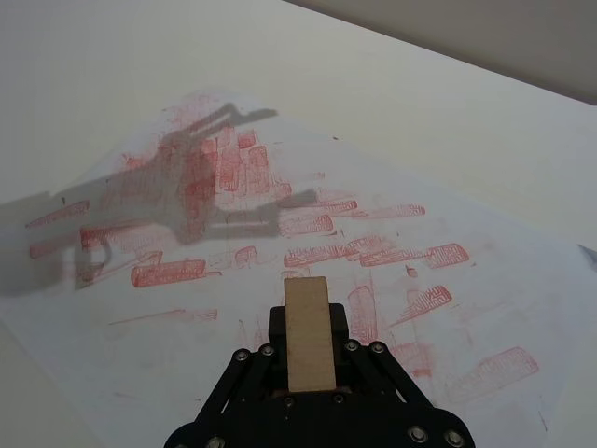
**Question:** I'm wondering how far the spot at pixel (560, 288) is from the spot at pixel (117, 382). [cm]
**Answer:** 21.1 cm.

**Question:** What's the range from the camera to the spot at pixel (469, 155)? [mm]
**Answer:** 203 mm.

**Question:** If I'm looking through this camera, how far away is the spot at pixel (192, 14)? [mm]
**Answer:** 296 mm.

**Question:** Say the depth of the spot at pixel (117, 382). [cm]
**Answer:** 17.4 cm.

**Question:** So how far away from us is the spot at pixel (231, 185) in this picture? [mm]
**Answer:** 212 mm.

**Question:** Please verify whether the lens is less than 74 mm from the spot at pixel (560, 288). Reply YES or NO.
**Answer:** NO.

